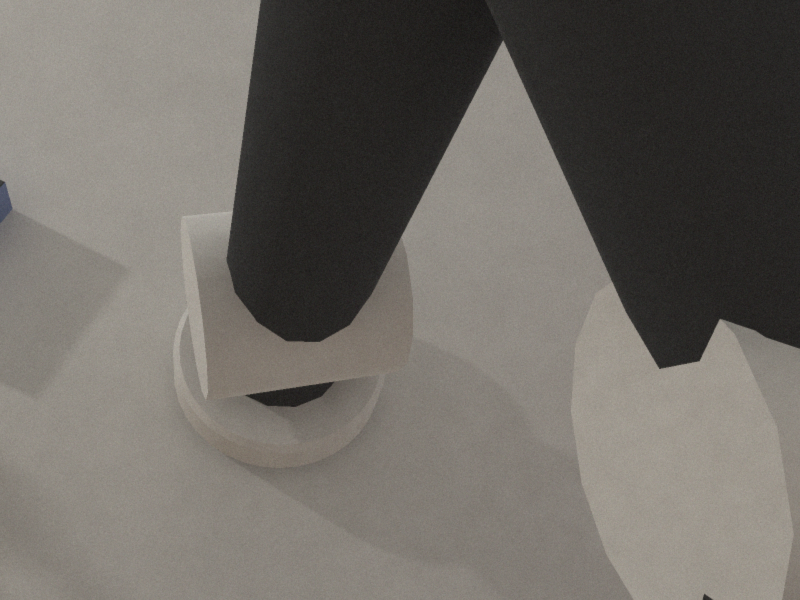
more distant: the point at (574, 47) or the point at (167, 264): the point at (167, 264)
depth margin the point at (335, 156) over the point at (706, 574): 0.09 meters
greater camera distance (the point at (754, 330), the point at (360, 323)): the point at (360, 323)
distance from camera to the point at (574, 470): 0.66 meters
